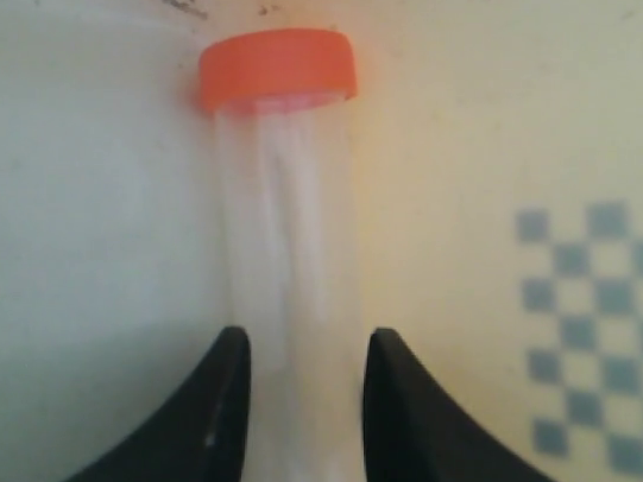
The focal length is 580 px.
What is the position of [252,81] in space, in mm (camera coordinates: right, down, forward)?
(-13, -31, 112)

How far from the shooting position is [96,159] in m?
0.120

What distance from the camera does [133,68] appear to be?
12.5cm

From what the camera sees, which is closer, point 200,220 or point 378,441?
point 378,441

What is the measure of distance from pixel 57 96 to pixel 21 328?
0.151 feet

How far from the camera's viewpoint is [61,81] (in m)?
0.117

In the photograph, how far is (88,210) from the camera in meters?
0.119

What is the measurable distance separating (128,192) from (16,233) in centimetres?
2.3

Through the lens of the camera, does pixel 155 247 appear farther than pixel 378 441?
Yes

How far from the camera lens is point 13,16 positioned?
0.113 m

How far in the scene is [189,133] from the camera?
0.430 feet

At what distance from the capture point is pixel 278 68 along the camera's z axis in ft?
0.365

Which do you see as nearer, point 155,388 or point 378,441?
point 378,441

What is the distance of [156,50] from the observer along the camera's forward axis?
0.419 feet

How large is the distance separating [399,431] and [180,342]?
0.200 feet

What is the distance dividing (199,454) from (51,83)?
81 mm

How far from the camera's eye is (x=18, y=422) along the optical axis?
11.1 centimetres

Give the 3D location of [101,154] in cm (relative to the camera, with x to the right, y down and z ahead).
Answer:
(-4.6, -1.8, 12.1)

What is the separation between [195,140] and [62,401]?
0.198ft

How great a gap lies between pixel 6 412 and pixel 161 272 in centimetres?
3.8

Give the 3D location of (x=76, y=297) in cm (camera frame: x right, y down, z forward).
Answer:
(-4.9, 1.1, 11.7)
